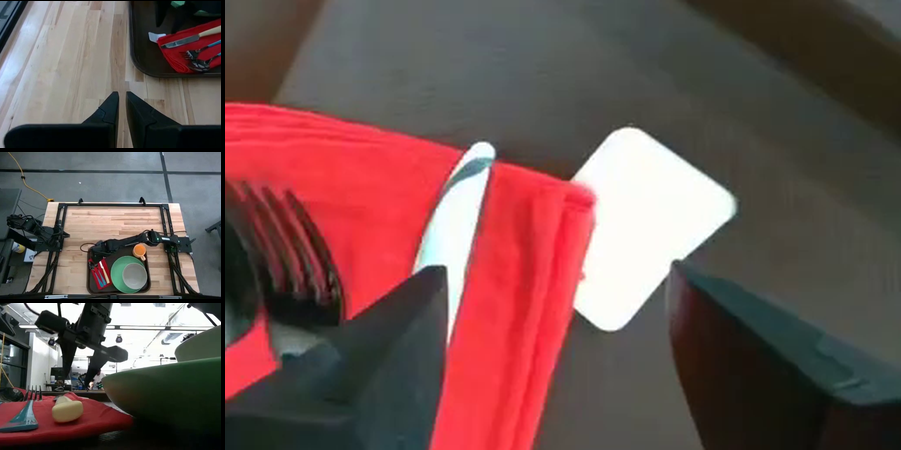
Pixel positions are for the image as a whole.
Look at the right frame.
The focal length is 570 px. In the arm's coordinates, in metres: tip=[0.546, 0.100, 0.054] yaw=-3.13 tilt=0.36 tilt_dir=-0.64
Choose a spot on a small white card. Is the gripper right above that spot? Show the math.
Small white card: at (642, 230)
Going straight down, the gripper lands at: (585, 239)
Offset right in the picture ≈ 0.013 m
Offset up in the picture ≈ 0.002 m
Picture right, in the arm's axes = (cos(yaw), sin(yaw)) = (cos(-3.13), sin(-3.13)) = (-1.000, -0.012)
Picture up, in the arm's axes = (-sin(yaw), cos(yaw)) = (0.012, -1.000)
Move = offset right × picture right + offset up × picture up = 0.013 × (-1.000, -0.012) + 0.002 × (0.012, -1.000) = (-0.013, -0.002) m
Goal = tip + move = (0.546, 0.100) + (-0.013, -0.002) = (0.533, 0.098) m
Distance to move = √((-0.013)² + (-0.002)²) = 0.013 m
Lined up (within 0.02 m)? 0.013 < 0.02, so yes
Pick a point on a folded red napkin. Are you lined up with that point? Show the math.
Folded red napkin: at (509, 292)
Going straight down, the gripper lands at: (585, 239)
Offset right in the picture ≈ -0.020 m
Offset up in the picture ≈ -0.015 m
Picture right, in the arm's axes = (cos(yaw), sin(yaw)) = (cos(-3.13), sin(-3.13)) = (-1.000, -0.012)
Picture up, in the arm's axes = (-sin(yaw), cos(yaw)) = (0.012, -1.000)
Move = offset right × picture right + offset up × picture up = -0.020 × (-1.000, -0.012) + (-0.015) × (0.012, -1.000) = (0.020, 0.015) m
Goal = tip + move = (0.546, 0.100) + (0.020, 0.015) = (0.566, 0.115) m
Distance to move = √(0.020² + 0.015²) = 0.025 m
Lined up (within 0.02 m)? 0.025 ≥ 0.02, so no
